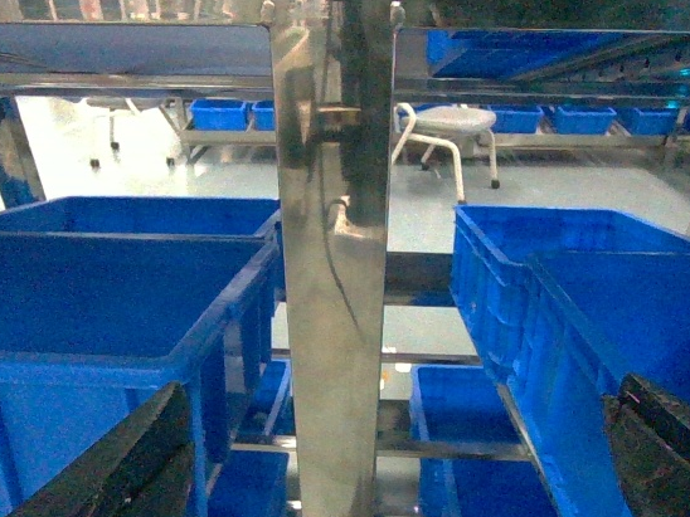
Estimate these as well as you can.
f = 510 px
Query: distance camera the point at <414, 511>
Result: 1.009 m
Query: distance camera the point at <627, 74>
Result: 0.473 m
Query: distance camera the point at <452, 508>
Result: 0.754 m
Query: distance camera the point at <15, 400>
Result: 0.334 m
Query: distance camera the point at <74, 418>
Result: 0.337 m
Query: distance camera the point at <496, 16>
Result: 0.167 m
